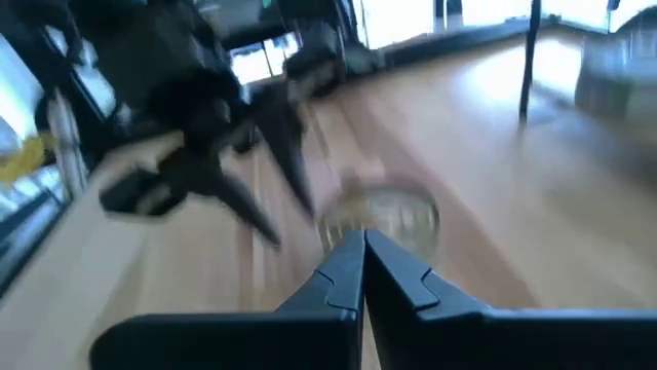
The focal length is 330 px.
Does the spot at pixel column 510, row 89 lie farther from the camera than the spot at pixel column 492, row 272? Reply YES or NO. YES
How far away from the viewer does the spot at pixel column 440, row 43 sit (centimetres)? 53.7 centimetres
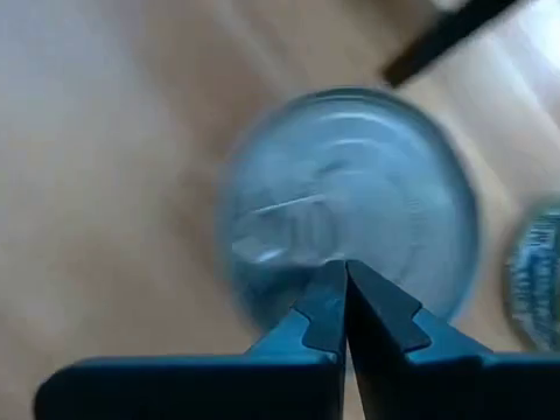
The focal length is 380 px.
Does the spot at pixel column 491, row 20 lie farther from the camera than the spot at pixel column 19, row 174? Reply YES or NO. NO
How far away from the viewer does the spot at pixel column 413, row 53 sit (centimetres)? 12.6 centimetres
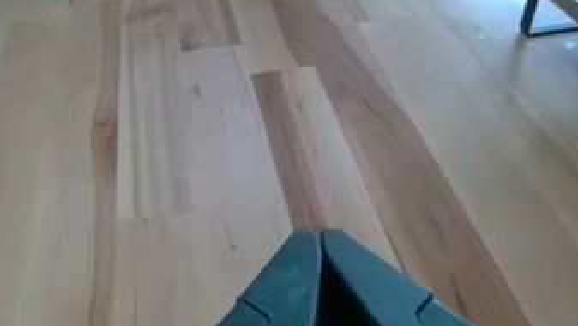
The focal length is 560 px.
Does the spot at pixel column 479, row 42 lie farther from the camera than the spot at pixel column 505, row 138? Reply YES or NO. YES
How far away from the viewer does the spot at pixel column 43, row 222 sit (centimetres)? 28.3 centimetres
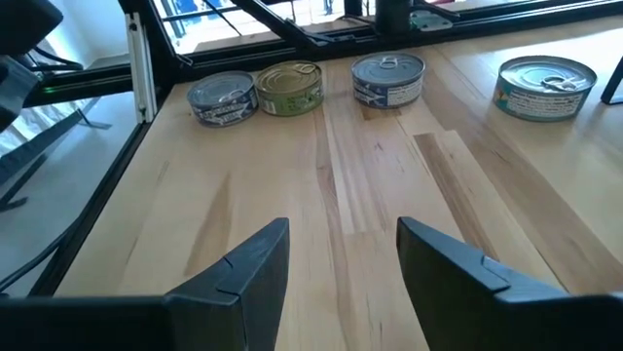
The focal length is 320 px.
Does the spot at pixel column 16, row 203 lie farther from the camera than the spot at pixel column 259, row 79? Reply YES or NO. YES
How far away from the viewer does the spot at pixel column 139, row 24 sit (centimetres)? 42.7 centimetres
